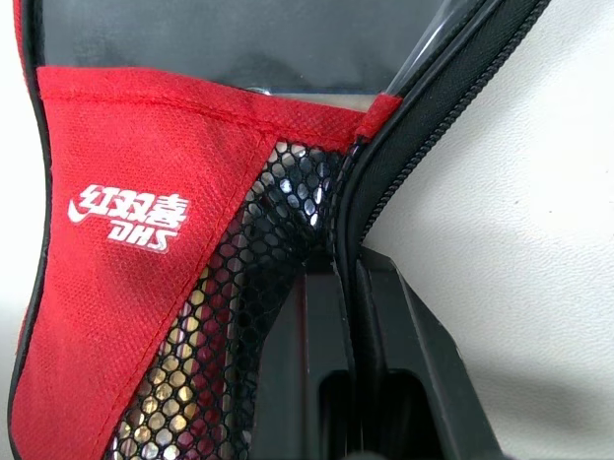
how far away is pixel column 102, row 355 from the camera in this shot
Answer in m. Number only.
0.097
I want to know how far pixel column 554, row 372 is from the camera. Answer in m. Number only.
0.096
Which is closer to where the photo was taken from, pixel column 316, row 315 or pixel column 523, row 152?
pixel column 316, row 315
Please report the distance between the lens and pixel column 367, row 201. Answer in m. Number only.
0.084
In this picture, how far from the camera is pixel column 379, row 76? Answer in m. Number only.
0.089
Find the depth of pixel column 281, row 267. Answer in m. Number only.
0.090
